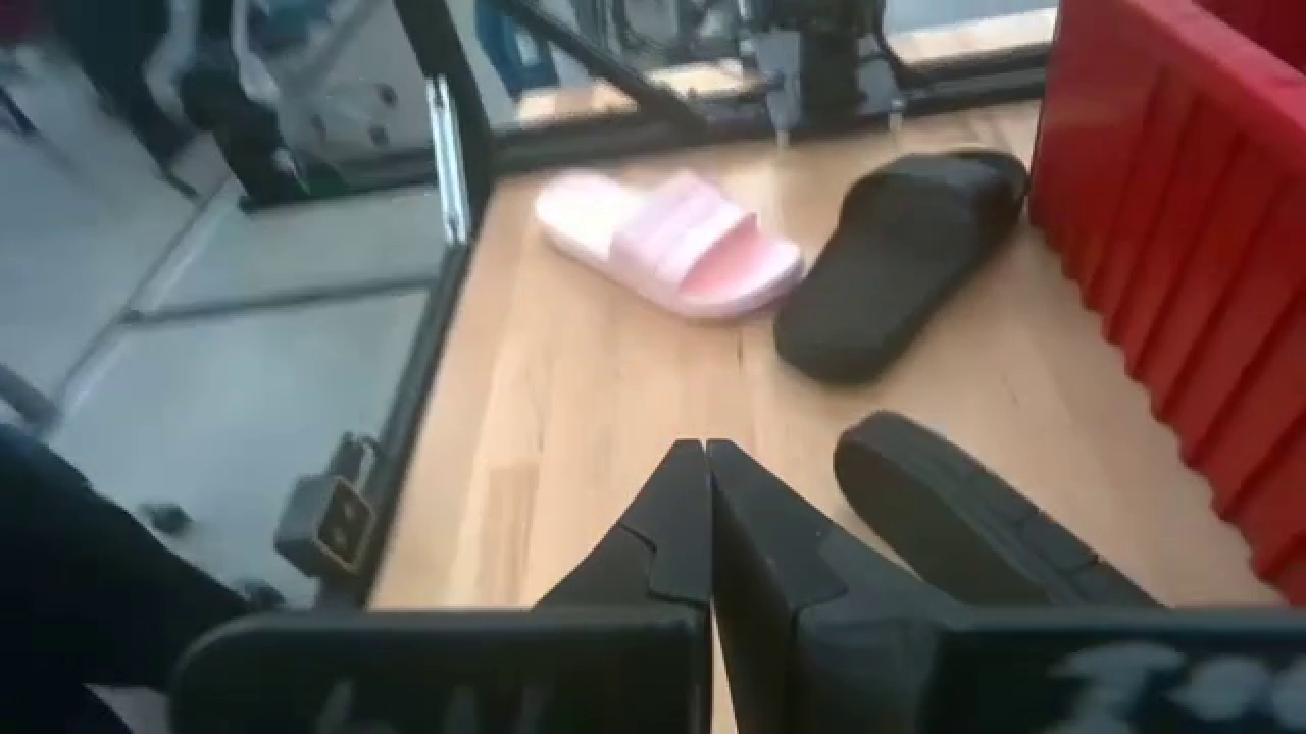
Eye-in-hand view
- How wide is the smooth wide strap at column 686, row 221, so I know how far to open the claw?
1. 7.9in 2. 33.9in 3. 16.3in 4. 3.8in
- 4
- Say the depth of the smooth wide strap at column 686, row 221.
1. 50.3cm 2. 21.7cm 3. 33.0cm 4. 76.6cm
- 1
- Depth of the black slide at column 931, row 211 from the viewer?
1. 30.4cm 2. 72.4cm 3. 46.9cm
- 3
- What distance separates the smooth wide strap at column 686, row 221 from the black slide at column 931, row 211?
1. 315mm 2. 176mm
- 2
